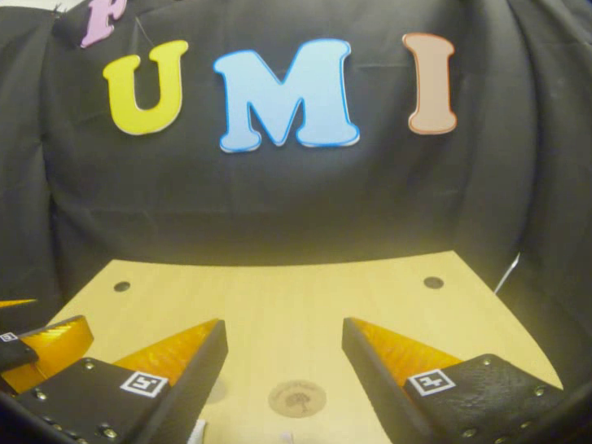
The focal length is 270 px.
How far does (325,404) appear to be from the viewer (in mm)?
307

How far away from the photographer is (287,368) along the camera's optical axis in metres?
0.391

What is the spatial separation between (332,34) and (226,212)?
587 mm

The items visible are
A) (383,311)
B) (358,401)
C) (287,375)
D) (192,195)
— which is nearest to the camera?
(358,401)

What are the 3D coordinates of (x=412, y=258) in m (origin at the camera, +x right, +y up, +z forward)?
(0.330, -0.116, 0.705)

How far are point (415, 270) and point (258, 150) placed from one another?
1.721ft

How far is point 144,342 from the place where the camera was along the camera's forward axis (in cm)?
43.9

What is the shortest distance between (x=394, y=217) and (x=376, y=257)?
144 mm

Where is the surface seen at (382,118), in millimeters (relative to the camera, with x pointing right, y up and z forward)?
(202, 270, 558)

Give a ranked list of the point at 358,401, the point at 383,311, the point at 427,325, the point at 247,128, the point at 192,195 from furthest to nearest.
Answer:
the point at 192,195
the point at 247,128
the point at 383,311
the point at 427,325
the point at 358,401

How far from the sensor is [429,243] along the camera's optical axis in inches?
27.76

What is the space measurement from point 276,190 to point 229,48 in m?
0.434

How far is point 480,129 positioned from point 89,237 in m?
1.359

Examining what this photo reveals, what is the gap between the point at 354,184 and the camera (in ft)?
2.078

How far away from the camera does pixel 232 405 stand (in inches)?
12.10

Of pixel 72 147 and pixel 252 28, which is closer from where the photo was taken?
pixel 252 28

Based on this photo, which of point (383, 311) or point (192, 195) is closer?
point (383, 311)

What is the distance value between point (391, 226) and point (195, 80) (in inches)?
26.40

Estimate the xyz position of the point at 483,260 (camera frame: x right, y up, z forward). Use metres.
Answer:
(0.617, -0.140, 0.720)

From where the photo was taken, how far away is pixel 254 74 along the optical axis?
0.536 metres

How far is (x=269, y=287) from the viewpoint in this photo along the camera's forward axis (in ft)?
2.120

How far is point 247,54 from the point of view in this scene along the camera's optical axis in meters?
0.513
